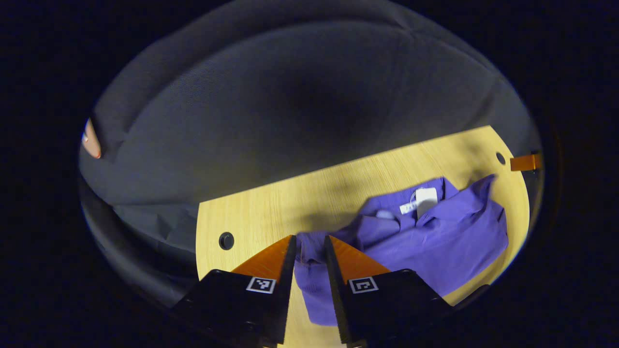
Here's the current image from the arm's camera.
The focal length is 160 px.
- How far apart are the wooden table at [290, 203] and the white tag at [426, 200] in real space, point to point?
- 11.5 inches.
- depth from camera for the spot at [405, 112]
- 7.5 inches.
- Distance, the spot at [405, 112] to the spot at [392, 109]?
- 1.3 inches.
